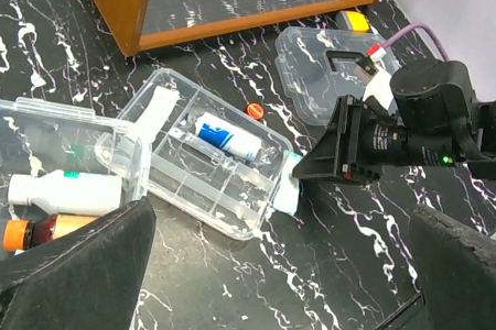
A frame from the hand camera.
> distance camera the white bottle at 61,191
41.2 cm
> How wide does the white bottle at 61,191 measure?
3.9 cm
